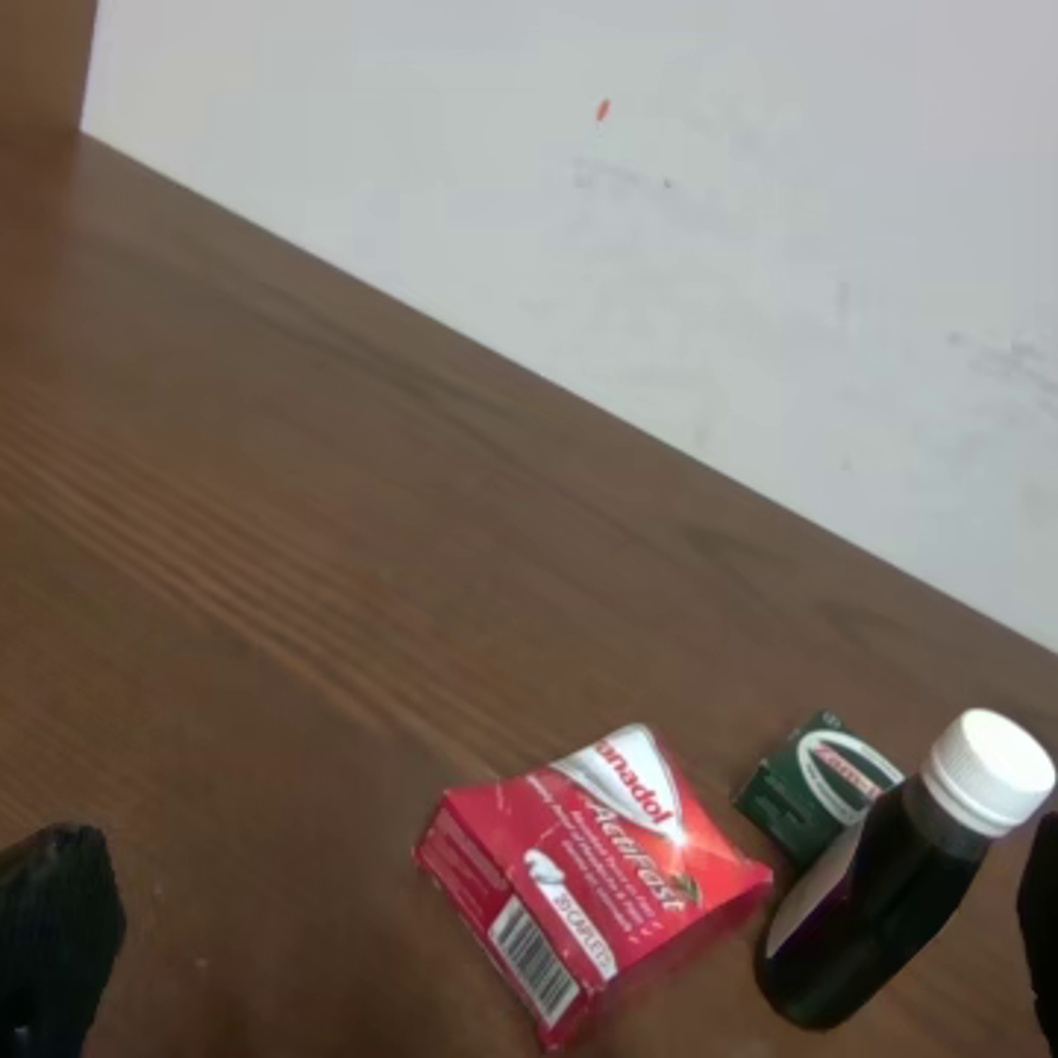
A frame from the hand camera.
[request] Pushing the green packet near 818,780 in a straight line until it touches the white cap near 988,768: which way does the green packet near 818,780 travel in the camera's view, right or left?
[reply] right
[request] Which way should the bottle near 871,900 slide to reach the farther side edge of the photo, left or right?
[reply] left
